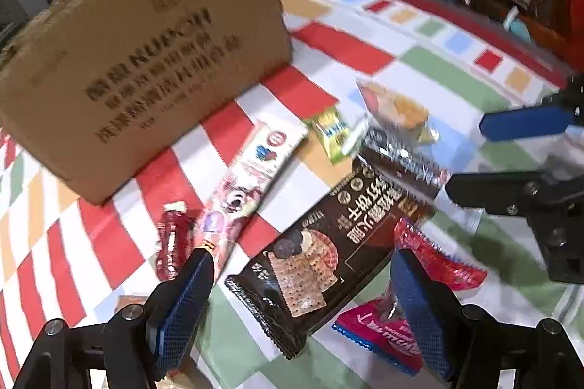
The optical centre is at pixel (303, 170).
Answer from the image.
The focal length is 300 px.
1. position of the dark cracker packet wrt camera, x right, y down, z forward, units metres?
(0.031, 0.025, 0.170)
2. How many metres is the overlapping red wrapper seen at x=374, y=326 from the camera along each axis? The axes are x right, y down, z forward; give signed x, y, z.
(0.037, 0.077, 0.136)
